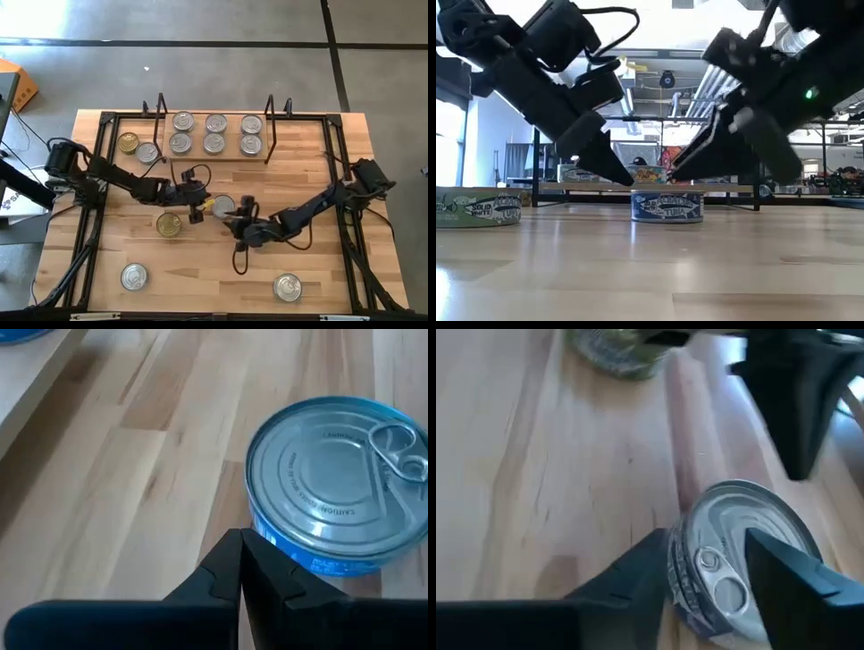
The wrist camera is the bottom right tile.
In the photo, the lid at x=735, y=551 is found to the right of the gripper.
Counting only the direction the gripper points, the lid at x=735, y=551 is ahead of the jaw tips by 1 inch.
